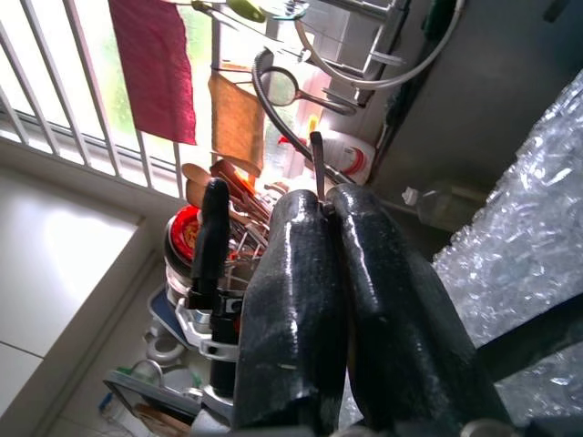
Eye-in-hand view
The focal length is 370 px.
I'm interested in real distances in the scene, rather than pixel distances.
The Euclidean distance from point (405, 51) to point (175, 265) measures 70 centimeters.
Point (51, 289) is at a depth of 98 centimeters.
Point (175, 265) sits 92 centimeters from the camera.
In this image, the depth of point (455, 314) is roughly 6 centimeters.
